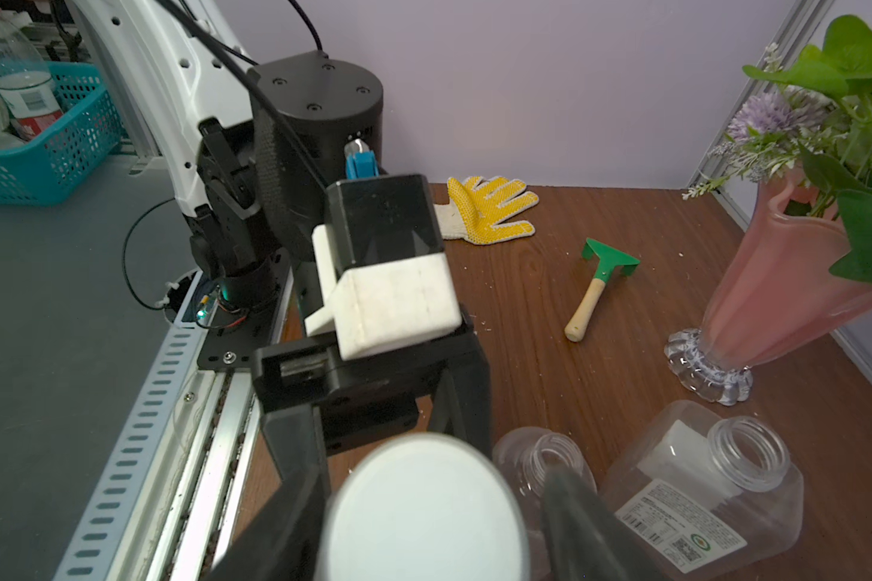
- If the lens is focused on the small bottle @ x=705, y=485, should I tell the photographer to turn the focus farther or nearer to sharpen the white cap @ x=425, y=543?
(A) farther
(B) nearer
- (B)
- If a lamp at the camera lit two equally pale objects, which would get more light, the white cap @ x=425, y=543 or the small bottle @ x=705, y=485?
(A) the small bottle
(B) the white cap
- (B)
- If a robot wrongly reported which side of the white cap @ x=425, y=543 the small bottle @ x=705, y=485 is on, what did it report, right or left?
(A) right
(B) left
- (B)
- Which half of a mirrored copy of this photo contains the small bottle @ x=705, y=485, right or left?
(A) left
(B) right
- (A)
